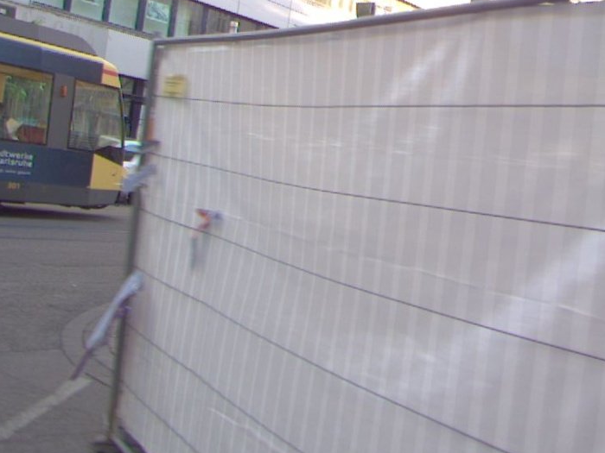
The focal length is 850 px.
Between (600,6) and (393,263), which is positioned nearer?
(600,6)

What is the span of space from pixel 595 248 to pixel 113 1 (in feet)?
98.7

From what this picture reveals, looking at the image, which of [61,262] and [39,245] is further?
[39,245]

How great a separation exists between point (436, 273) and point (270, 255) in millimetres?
1083

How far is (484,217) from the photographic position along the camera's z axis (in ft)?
7.02

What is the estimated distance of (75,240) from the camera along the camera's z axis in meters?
14.9

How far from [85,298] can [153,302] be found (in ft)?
2.15

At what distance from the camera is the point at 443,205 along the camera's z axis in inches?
90.2

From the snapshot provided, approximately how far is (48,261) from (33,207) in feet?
16.1

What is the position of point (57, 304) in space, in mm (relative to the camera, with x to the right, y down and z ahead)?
(-2253, 709, 9090)

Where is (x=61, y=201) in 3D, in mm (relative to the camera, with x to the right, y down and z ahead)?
(-4158, -464, 16991)

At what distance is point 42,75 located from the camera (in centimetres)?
1635

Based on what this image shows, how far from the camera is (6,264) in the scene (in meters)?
11.5

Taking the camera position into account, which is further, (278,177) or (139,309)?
(139,309)

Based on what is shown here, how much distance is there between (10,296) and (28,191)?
7572 mm

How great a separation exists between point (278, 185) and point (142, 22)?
93.5ft

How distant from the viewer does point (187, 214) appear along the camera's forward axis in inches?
153

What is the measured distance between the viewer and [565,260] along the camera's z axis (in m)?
1.93

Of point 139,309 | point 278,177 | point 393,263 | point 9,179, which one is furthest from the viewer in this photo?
point 9,179

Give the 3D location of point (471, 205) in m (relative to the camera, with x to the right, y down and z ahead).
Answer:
(0.44, -0.05, 2.18)

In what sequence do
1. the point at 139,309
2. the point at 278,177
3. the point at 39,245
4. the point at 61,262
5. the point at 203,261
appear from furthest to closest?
the point at 39,245 > the point at 61,262 > the point at 139,309 > the point at 203,261 > the point at 278,177

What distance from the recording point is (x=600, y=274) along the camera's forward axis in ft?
5.79

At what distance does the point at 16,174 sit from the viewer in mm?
16281
